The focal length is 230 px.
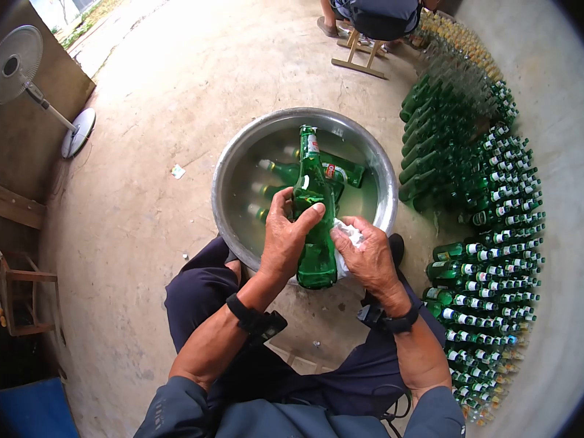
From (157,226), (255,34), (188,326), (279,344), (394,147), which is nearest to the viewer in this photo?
(188,326)

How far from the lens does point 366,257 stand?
292mm

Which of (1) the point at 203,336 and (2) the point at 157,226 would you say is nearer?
(1) the point at 203,336

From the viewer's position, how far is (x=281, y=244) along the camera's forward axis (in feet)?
0.986

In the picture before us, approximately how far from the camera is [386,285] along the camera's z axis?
0.924 ft

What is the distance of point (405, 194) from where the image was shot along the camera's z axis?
2.711 feet

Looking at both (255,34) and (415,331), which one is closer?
(415,331)

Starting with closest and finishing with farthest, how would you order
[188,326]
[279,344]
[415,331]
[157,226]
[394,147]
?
[415,331] → [188,326] → [279,344] → [157,226] → [394,147]

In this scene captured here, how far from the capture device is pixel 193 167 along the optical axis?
86.9cm

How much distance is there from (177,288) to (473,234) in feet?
3.840

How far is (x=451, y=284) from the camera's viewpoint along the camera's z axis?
0.664 m

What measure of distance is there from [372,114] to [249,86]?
0.611 metres

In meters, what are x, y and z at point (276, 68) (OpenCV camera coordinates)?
(-0.078, -0.793, 0.990)

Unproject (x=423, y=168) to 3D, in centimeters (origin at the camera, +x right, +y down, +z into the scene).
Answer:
(48.5, -18.7, 71.3)

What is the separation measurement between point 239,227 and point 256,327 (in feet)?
0.933

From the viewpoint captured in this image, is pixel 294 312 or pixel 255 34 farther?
pixel 255 34

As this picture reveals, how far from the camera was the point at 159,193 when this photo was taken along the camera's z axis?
0.836 meters

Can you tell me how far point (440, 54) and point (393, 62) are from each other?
330mm

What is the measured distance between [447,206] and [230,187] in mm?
913

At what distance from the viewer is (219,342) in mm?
276

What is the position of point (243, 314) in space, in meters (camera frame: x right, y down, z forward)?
(-0.068, 0.136, 0.294)

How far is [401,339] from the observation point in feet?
0.937

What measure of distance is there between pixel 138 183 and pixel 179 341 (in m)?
0.826
